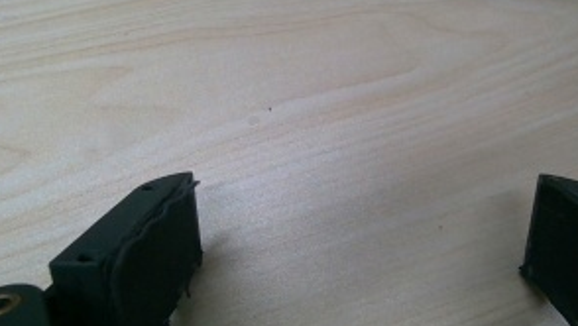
If you stretched a string from pixel x=97, y=114 straight to pixel x=61, y=101, how long would it be? Around 0.5 in
Camera distance of pixel x=61, y=101? Around 5.4 in
How much extra distance from the camera does pixel x=563, y=8 have compared with pixel x=69, y=238? Around 1.0 in
How much farther away does pixel x=523, y=59 sit than pixel x=404, y=287? Around 1.2 in
the camera and pixel x=97, y=114 less than 2 in apart? True or false? False
